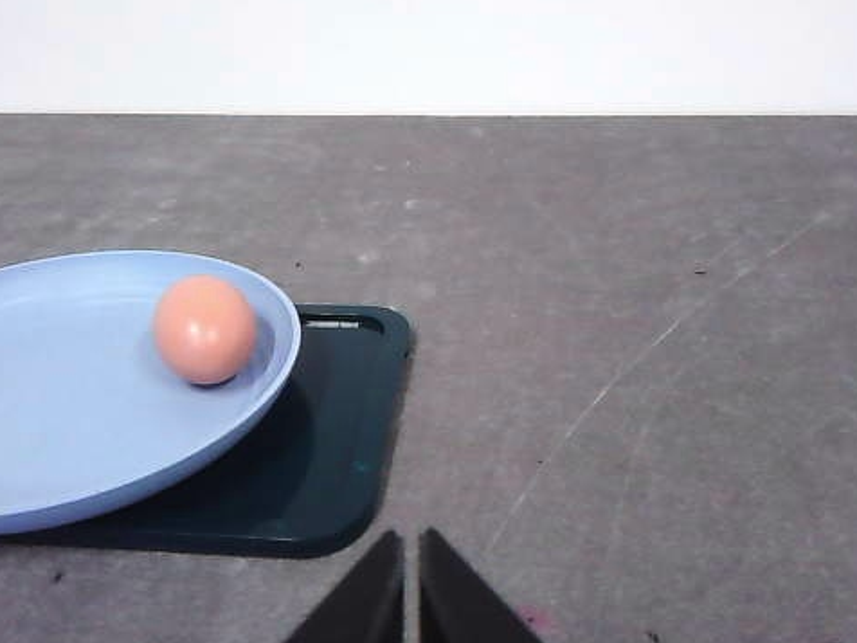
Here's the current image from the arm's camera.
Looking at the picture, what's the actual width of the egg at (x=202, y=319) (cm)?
about 4.4 cm
